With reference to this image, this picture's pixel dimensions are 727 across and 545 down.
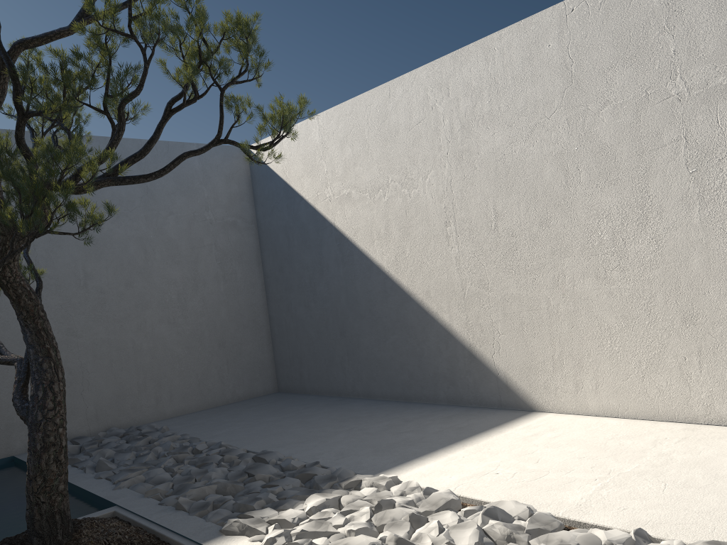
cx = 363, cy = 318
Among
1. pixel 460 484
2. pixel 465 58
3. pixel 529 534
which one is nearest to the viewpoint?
pixel 529 534

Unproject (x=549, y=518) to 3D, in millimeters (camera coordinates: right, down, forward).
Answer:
(765, 823, 2577)

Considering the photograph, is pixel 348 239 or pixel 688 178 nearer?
pixel 688 178

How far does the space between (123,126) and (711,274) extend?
10.6 ft

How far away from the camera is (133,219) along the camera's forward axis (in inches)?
239

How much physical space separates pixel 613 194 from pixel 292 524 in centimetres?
282

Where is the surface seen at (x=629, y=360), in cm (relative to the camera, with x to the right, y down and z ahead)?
(172, 27, 406)

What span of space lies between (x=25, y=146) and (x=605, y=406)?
12.0ft

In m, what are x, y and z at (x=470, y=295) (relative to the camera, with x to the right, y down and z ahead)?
(0.84, -0.18, 4.93)

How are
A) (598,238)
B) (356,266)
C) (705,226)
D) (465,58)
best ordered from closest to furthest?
1. (705,226)
2. (598,238)
3. (465,58)
4. (356,266)

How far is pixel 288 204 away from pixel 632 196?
3603 millimetres

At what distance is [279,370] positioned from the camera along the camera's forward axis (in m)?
7.01

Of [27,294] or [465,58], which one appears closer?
[27,294]

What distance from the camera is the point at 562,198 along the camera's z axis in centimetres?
426

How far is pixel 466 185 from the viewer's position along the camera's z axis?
15.9 ft

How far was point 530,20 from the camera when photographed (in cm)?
428

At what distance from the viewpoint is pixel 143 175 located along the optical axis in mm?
2406

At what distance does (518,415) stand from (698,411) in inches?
47.0

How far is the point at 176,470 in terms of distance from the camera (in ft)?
13.6

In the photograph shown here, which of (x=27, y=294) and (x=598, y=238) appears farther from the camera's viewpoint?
(x=598, y=238)

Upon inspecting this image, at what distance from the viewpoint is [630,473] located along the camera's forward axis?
121 inches

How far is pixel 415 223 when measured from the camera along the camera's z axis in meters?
5.26

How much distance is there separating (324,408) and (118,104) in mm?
3833
